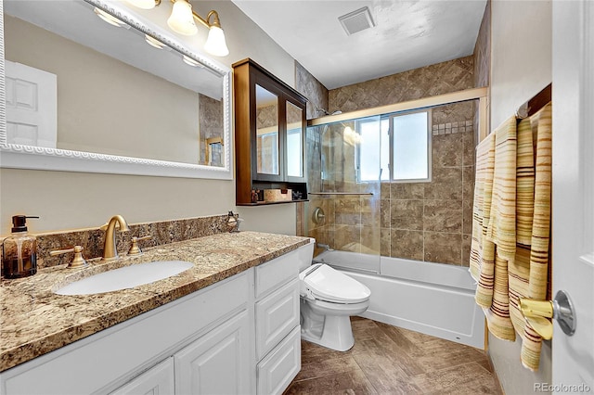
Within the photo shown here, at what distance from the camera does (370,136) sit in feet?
8.59

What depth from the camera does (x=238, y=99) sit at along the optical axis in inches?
67.3

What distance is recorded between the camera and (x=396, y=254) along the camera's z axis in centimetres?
281

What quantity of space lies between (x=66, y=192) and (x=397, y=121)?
114 inches

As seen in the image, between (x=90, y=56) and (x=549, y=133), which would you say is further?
(x=90, y=56)

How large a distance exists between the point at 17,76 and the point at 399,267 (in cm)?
308

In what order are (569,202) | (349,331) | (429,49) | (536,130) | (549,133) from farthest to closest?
(429,49) → (349,331) → (536,130) → (549,133) → (569,202)

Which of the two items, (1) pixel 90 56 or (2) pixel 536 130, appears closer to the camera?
(2) pixel 536 130

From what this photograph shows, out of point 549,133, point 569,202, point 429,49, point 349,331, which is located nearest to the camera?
point 569,202

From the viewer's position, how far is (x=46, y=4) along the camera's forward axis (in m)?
0.92

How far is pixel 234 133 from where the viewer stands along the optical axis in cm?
173

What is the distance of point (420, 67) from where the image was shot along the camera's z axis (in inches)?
104

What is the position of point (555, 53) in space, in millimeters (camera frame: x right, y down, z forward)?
(507, -283, 480)

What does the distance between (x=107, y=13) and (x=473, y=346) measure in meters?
2.96

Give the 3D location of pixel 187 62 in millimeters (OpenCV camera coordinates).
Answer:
(-635, -780, 1414)

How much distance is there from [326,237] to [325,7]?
7.01 ft

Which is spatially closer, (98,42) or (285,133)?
(98,42)

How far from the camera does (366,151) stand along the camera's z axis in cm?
267

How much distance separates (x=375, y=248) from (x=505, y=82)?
70.8 inches

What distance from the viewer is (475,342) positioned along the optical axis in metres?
1.81

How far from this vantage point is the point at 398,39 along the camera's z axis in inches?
85.3

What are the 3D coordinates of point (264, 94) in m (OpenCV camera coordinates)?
(-0.25, -0.77, 1.82)

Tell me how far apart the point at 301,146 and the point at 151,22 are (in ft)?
4.69
